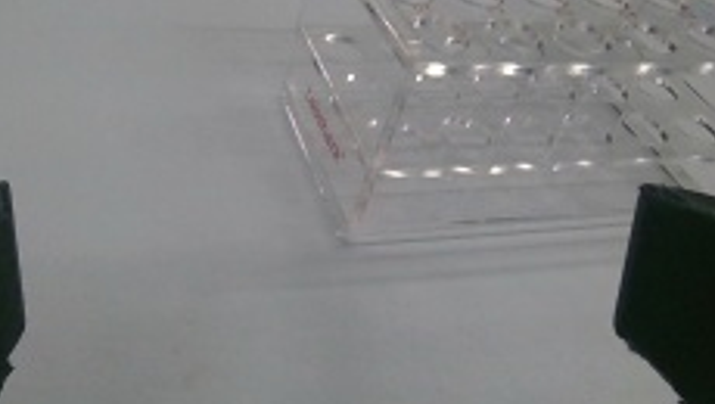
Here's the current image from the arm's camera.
Query: How far away from the viewer does point <570, 268> sit? In centimeters, please. No need to be exact. Spell it out.
Result: Twenty-five centimetres
Query: Need the camera-distance difference: point <411, 188> minus point <45, 393>. In centimeters, please. No need to be exact. Spell it out.
Result: Eight centimetres
Query: For point <10, 32> and point <377, 312>, whose distance to the camera is larger?
Result: Point <10, 32>
Query: Based on this photo, what's the distance between point <45, 393> and point <589, 97>? In centimeters, please. No need to be exact. Spell it out.
Result: Eighteen centimetres
Query: From where this photo was taken, how far away is point <411, 191>? In centimeters, please. No need to be exact. Spell it out.
Result: Twenty-five centimetres
